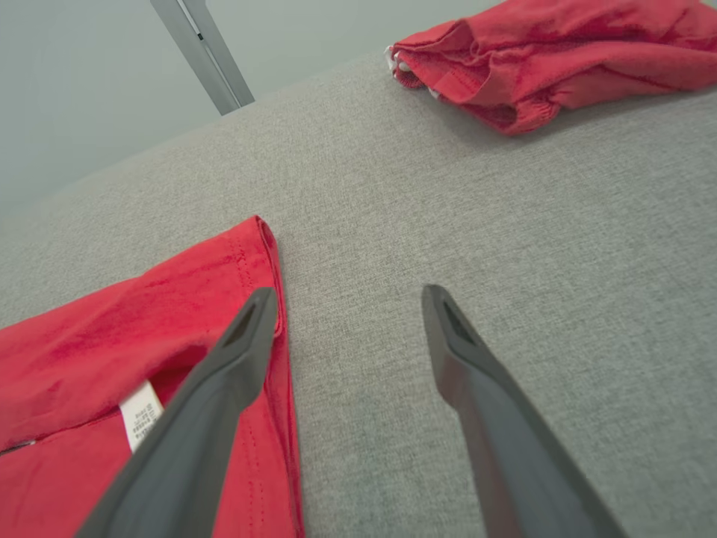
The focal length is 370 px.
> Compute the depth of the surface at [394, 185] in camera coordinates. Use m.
It's 0.212 m away.
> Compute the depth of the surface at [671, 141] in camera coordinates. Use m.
It's 0.179 m away.
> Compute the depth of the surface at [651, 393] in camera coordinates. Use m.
It's 0.122 m away.
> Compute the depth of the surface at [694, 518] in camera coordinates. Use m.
It's 0.103 m away.
